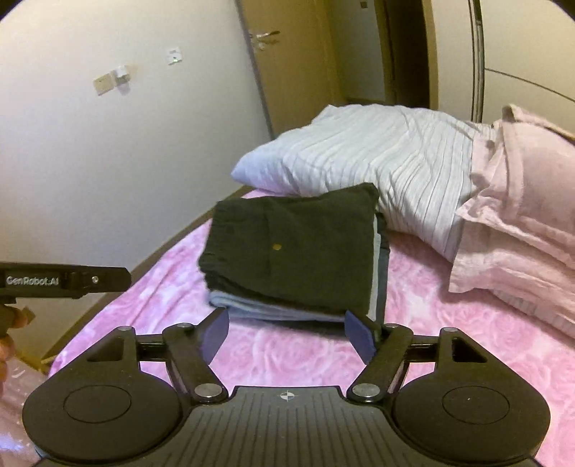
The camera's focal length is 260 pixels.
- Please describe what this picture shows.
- The picture shows a stack of folded cloth items, with a dark one on top, lying on pink floral bedding beside pillows, with a black gripper in the foreground.
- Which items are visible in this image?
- Folded cloth items, a striped white pillow, pale pink bedding, a door, wall switches and a black gripper are visible.
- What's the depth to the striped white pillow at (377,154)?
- I'd estimate 529 millimeters.
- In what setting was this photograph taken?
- A bedroom.
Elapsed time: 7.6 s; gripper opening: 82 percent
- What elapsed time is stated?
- 7.6 s
